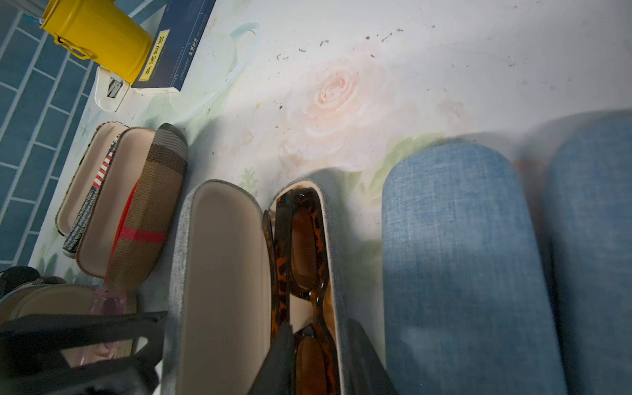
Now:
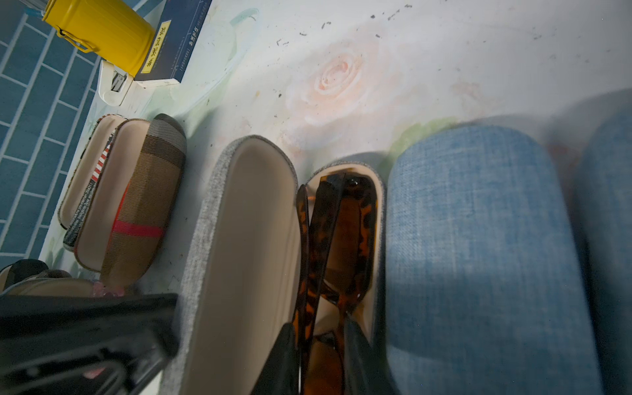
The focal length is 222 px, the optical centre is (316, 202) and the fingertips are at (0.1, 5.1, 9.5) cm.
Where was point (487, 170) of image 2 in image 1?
[465, 182]
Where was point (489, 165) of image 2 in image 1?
[467, 178]
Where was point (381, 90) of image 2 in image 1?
[376, 106]
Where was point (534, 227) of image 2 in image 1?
[504, 230]
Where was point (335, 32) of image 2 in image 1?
[332, 50]
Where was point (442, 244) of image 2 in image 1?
[430, 246]
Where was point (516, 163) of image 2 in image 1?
[489, 176]
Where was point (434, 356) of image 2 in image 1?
[426, 342]
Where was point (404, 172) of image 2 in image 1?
[395, 184]
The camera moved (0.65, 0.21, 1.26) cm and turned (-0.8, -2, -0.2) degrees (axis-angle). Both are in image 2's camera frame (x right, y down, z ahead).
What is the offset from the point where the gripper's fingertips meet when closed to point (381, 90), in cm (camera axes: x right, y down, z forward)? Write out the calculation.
Same point in image 1: (376, 106)
Lens distortion: small, but non-square pixels can throw off triangulation
Depth by eye ≈ 15.9 cm
Right of the camera ≈ 4.7 cm
Down from the camera ≈ -7.5 cm
Offset = (right, down, depth) - fingertips = (4.7, -7.5, 15.9) - (0.1, 5.1, 9.5) = (4.6, -12.6, 6.4) cm
If I closed now, would that point be between the fingertips? no
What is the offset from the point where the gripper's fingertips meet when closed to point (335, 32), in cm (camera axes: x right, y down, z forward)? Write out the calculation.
Same point in image 1: (332, 50)
Lens distortion: small
Corrected for the turn = (332, 50) rotated by (0.8, 2, 0.2) degrees = (341, 45)
Shift in y = 45 - 32 = 13 px
Pixels from centre = 45 - 202 = -157 px
Depth = (focal length * move down - pixels from centre * move ahead) / shift = (222 * 0.21 - (-157) * 1.26) / 13 = (46.62 - (-197.82)) / 13 = 244.44 / 13 = 18.8 cm
Right of the camera ≈ 1.6 cm
Down from the camera ≈ -13.4 cm
Offset = (right, down, depth) - fingertips = (1.6, -13.4, 18.8) - (0.1, 5.1, 9.5) = (1.5, -18.5, 9.3) cm
If I closed now, would that point be between the fingertips? no
